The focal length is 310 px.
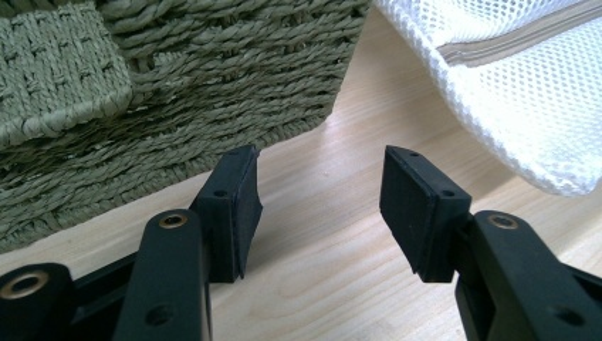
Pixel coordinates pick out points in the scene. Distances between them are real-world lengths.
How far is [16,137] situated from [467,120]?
0.549ft

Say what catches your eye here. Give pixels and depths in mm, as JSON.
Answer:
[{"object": "bag", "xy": [511, 91], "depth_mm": 202}, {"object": "basket", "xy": [142, 107], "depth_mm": 105}]

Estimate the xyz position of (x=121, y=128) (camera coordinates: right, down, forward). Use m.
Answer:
(-0.064, -0.015, 0.108)

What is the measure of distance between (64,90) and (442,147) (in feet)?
0.708

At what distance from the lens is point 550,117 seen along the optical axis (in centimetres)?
19.6

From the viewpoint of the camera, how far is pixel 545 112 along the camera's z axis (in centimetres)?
19.8

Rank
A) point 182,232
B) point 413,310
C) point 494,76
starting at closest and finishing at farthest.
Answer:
1. point 182,232
2. point 413,310
3. point 494,76

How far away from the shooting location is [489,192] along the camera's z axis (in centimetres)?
17.1

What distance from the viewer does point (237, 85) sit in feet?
0.391

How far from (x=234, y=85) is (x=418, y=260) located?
0.288ft

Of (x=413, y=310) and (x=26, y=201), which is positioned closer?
(x=26, y=201)

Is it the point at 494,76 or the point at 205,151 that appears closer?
the point at 205,151

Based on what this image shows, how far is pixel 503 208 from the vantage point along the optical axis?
167 millimetres

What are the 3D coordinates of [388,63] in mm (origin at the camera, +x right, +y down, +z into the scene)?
(59, -72, 207)

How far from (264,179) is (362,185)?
52 mm

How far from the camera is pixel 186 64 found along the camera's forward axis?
0.096m

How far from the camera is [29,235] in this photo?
0.130 m

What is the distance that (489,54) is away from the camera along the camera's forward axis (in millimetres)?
211
